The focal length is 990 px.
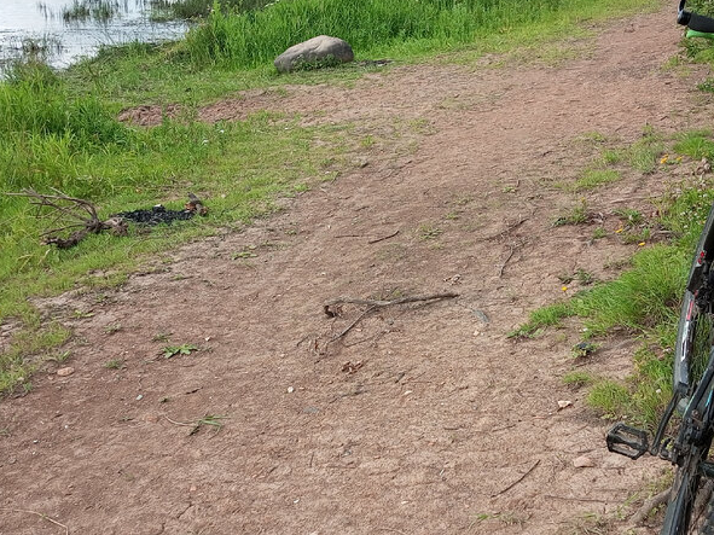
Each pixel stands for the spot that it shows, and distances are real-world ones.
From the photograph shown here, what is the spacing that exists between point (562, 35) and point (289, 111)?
5631 mm

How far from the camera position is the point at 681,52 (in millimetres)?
12717

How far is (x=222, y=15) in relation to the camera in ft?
60.4

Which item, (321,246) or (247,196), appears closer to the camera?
(321,246)

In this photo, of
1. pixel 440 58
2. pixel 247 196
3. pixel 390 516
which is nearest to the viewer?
pixel 390 516

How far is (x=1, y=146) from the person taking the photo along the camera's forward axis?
10.2 metres

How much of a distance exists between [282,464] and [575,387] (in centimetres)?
145

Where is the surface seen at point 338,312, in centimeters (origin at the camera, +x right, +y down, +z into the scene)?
(-11, 28, 625)

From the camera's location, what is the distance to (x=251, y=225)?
8.28 m

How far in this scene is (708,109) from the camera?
9.55 m

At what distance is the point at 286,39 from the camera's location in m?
16.9

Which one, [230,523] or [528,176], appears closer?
[230,523]

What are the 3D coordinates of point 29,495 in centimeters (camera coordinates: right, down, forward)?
(-151, 106, 475)

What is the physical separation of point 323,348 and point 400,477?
5.14 ft

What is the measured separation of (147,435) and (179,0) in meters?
24.6

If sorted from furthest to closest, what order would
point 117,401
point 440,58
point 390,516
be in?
1. point 440,58
2. point 117,401
3. point 390,516

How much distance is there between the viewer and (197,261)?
7.57 meters

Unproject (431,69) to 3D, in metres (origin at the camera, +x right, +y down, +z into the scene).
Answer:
(1.11, -2.91, 14.50)

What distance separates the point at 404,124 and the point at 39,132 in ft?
12.9

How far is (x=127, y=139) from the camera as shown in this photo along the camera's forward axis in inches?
435

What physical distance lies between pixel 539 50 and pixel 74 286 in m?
9.60

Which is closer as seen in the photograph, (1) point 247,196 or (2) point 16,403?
(2) point 16,403

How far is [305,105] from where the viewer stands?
506 inches
